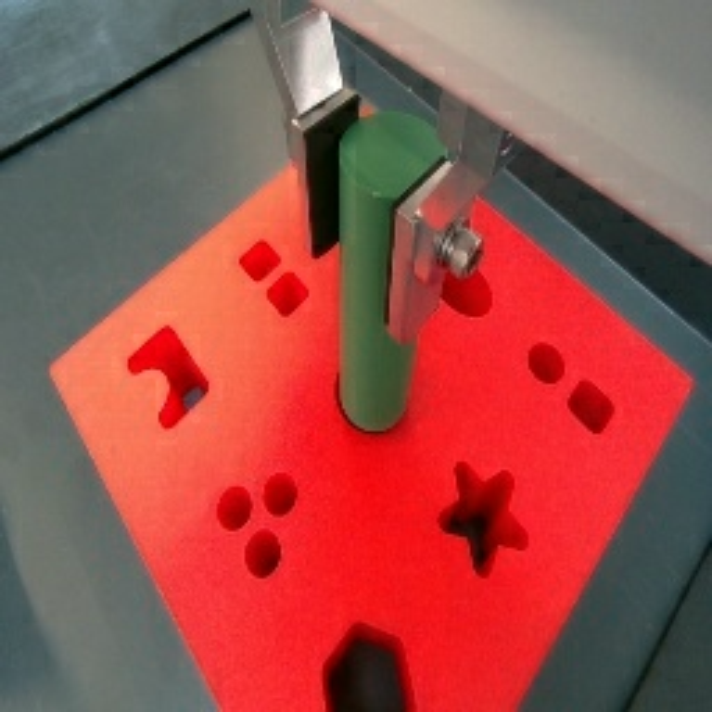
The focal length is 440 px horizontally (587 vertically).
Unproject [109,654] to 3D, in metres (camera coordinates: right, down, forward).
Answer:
(-0.118, 0.111, 0.212)

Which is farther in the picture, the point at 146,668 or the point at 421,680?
the point at 146,668

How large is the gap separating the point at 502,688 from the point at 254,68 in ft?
1.338

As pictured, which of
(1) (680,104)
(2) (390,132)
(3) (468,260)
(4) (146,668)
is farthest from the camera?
(4) (146,668)

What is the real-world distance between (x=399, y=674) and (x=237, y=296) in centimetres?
15.7

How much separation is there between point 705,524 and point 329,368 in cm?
21.2

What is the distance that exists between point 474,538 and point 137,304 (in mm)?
200

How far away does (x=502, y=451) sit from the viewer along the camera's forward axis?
198 millimetres

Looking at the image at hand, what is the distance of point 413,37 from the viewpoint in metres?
0.079

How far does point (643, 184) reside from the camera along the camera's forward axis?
6.2cm

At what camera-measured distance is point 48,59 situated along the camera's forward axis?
0.367 metres

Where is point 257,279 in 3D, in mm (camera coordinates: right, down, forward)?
(-54, -34, 259)

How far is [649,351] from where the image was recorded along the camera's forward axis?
0.714ft

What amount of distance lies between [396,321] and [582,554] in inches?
4.56

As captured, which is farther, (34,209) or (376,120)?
(34,209)

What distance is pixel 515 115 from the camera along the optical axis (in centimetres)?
7.1

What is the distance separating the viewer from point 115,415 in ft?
0.682

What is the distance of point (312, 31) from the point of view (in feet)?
0.402

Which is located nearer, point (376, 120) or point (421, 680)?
point (376, 120)

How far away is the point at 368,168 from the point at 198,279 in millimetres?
146

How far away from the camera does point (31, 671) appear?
0.690ft

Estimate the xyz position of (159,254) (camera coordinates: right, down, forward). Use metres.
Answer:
(-0.137, -0.055, 0.314)

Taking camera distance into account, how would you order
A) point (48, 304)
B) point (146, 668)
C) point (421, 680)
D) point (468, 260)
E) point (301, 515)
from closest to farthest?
1. point (468, 260)
2. point (421, 680)
3. point (301, 515)
4. point (146, 668)
5. point (48, 304)
